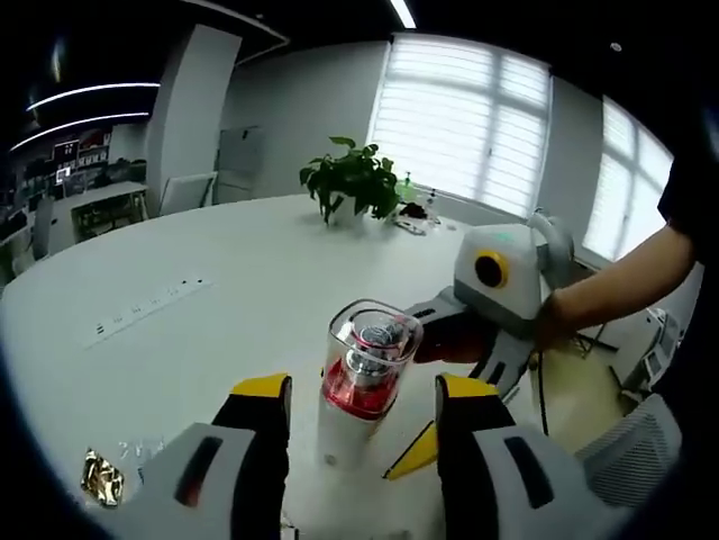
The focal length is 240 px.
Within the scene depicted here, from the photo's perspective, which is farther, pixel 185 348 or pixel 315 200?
pixel 315 200

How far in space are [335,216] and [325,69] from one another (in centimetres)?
250.4

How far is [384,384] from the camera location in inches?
4.16

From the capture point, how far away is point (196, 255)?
1.514 ft

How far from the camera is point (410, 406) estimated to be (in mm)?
242

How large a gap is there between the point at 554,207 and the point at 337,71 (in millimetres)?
2740

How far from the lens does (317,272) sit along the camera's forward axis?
20.02 inches

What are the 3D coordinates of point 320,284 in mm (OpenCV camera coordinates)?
(-88, 29, 468)

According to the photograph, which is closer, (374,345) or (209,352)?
(374,345)

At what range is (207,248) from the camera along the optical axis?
1.679 feet

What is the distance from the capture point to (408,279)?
564 millimetres

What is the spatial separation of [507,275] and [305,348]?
26.3 cm

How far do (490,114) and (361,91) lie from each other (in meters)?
1.363

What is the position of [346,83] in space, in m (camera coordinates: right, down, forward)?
(-0.205, -2.061, 2.048)

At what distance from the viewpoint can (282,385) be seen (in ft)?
0.292

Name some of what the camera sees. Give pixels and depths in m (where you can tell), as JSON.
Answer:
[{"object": "gold foil scrap", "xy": [100, 477]}, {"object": "power strip", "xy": [146, 307]}, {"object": "white table", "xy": [226, 293], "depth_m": 0.368}, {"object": "skincare bottle", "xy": [361, 388], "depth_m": 0.105}, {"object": "potted plant", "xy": [351, 179], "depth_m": 0.734}]

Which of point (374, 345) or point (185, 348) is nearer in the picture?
point (374, 345)

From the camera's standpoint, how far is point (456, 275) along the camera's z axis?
0.176m
